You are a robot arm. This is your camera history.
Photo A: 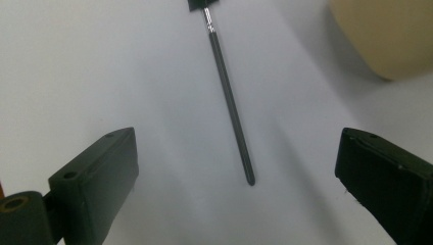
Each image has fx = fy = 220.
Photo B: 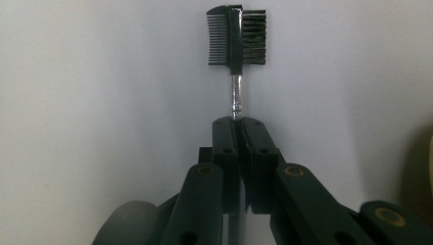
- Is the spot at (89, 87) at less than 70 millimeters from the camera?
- no
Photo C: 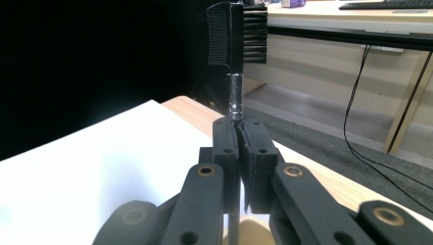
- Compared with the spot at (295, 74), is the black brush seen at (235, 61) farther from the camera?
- no
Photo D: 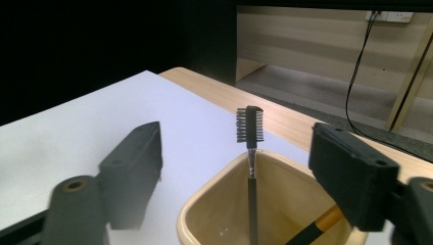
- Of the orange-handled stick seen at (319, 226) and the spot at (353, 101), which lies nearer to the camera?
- the orange-handled stick seen at (319, 226)
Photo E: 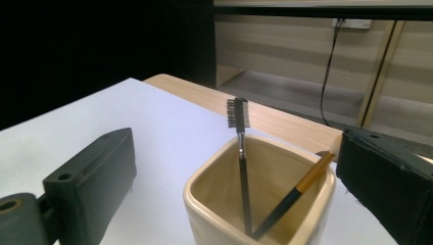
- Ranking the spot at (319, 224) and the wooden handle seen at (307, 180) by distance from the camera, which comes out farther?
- the wooden handle seen at (307, 180)
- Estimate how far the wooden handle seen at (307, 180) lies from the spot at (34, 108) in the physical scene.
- approximately 1139 millimeters
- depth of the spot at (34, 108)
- approximately 927 millimeters
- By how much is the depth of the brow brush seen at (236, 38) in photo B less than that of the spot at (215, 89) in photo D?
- 428 millimeters
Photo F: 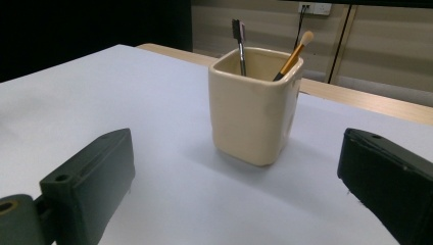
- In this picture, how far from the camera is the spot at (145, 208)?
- approximately 223 millimeters
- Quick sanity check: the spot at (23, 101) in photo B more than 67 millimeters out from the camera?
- yes
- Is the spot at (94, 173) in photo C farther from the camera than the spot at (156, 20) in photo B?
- yes
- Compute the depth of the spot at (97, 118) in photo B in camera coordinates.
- approximately 113 millimeters
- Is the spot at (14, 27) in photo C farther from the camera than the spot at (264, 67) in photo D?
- no
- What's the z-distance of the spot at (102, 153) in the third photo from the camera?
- approximately 464 millimeters
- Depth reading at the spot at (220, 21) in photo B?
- approximately 98 millimeters
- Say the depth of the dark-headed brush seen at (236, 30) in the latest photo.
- approximately 260 millimeters
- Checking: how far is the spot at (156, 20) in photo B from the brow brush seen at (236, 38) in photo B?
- approximately 38 millimeters
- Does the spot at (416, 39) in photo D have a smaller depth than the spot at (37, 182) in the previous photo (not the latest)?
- no
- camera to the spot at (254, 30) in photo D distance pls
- approximately 1576 millimeters
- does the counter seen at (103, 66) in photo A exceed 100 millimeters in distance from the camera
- yes
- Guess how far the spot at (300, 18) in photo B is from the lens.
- approximately 97 millimeters
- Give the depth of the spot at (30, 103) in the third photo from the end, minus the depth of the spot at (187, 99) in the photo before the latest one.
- 345 millimeters
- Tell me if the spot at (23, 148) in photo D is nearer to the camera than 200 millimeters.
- no
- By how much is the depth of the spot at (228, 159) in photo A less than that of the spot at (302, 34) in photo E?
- 1142 millimeters
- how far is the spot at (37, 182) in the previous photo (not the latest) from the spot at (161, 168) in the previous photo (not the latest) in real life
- approximately 186 millimeters
